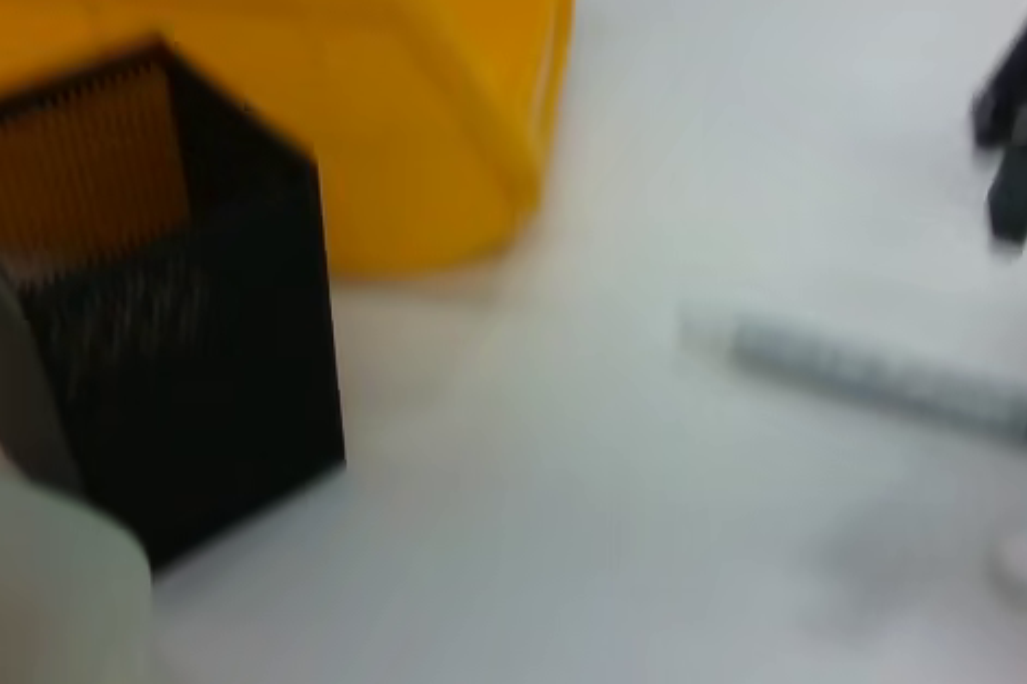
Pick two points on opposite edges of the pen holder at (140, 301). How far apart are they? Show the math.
True span ≈ 12.2 cm
Opposite edges: (68, 70), (239, 522)
Span in the image = √((239 − 68)² + (522 − 70)²) = 483 px
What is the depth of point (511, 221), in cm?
39.9
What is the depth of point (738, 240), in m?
0.44
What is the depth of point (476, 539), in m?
0.35
